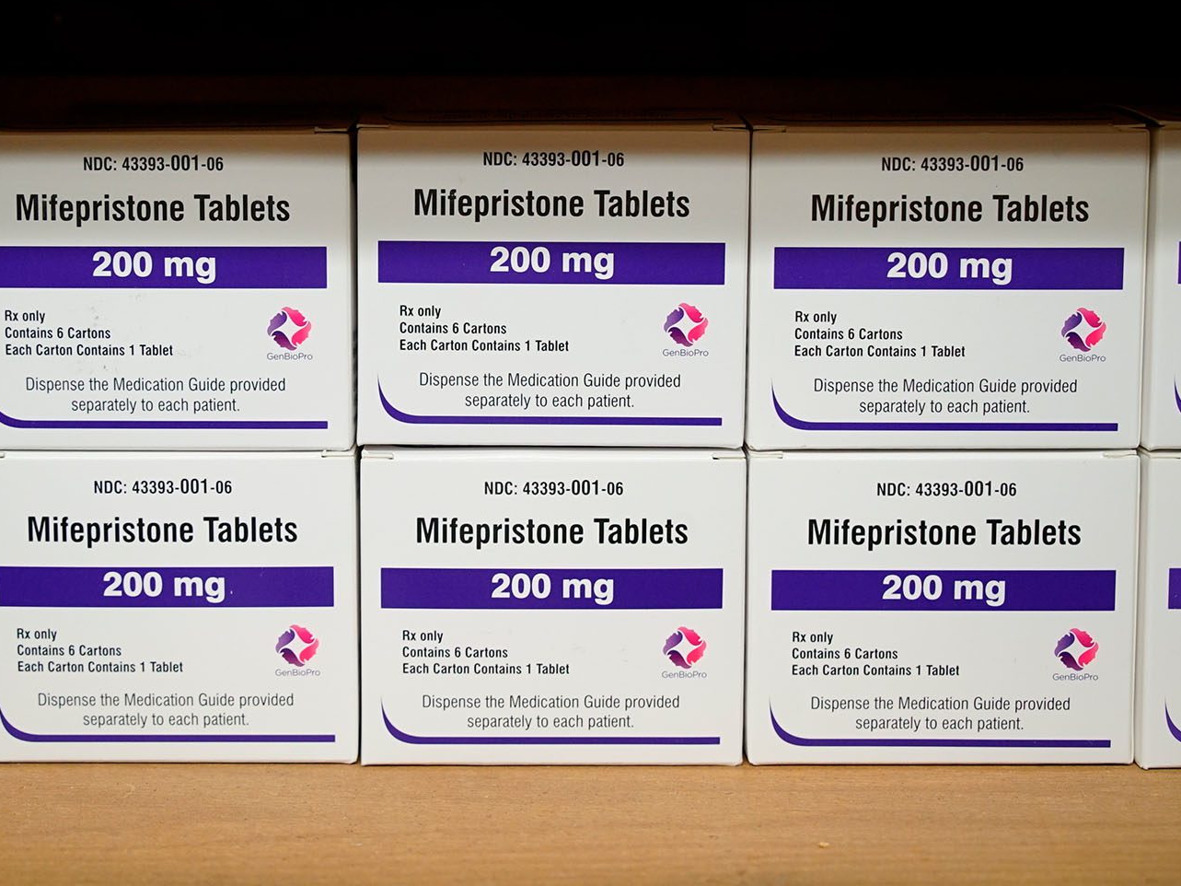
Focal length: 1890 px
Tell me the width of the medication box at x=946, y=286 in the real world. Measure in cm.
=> around 10.0 centimeters
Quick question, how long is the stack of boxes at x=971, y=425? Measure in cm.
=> around 16.1 centimeters
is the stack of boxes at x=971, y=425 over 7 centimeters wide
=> yes
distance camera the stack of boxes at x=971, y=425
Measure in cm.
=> around 48.4 centimeters
